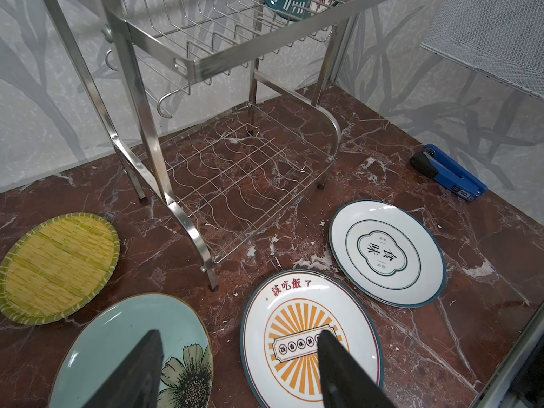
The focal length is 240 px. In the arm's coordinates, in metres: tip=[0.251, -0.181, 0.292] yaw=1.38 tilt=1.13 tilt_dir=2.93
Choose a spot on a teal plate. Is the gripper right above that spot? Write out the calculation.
Teal plate: at (109, 337)
Spot straight below the gripper: (231, 390)
Offset right in the image ≈ -0.174 m
Offset up in the image ≈ 0.058 m
Image right, in the arm's axes = (cos(yaw), sin(yaw)) = (cos(1.38), sin(1.38)) = (0.190, 0.982)
Image up, in the arm's axes = (-sin(yaw), cos(yaw)) = (-0.982, 0.190)
Move = offset right · image right + offset up · image up = -0.174 · (0.190, 0.982) + 0.058 · (-0.982, 0.190) = (-0.090, -0.160) m
Goal = tip + move = (0.251, -0.181) + (-0.090, -0.160) = (0.161, -0.341) m
Length of the move = √((-0.090)² + (-0.160)²) = 0.184 m
Lined up (within 0.02 m)? 0.184 ≥ 0.02, so no
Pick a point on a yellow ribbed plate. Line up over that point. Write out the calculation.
Yellow ribbed plate: at (58, 265)
Spot straight below the gripper: (231, 390)
Offset right in the image ≈ -0.293 m
Offset up in the image ≈ 0.160 m
Image right, in the arm's axes = (cos(yaw), sin(yaw)) = (cos(1.38), sin(1.38)) = (0.190, 0.982)
Image up, in the arm's axes = (-sin(yaw), cos(yaw)) = (-0.982, 0.190)
Move = offset right · image right + offset up · image up = -0.293 · (0.190, 0.982) + 0.160 · (-0.982, 0.190) = (-0.213, -0.257) m
Goal = tip + move = (0.251, -0.181) + (-0.213, -0.257) = (0.038, -0.438) m
Length of the move = √((-0.213)² + (-0.257)²) = 0.334 m
Already lined up (within 0.02 m)? 0.334 ≥ 0.02, so no
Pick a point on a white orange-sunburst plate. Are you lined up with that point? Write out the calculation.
White orange-sunburst plate: at (301, 303)
Spot straight below the gripper: (231, 390)
Offset right in the image ≈ 0.111 m
Offset up in the image ≈ 0.106 m
Image right, in the arm's axes = (cos(yaw), sin(yaw)) = (cos(1.38), sin(1.38)) = (0.190, 0.982)
Image up, in the arm's axes = (-sin(yaw), cos(yaw)) = (-0.982, 0.190)
Move = offset right · image right + offset up · image up = 0.111 · (0.190, 0.982) + 0.106 · (-0.982, 0.190) = (-0.083, 0.129) m
Goal = tip + move = (0.251, -0.181) + (-0.083, 0.129) = (0.168, -0.052) m
Length of the move = √((-0.083)² + 0.129²) = 0.153 m
Lined up (within 0.02 m)? 0.153 ≥ 0.02, so no
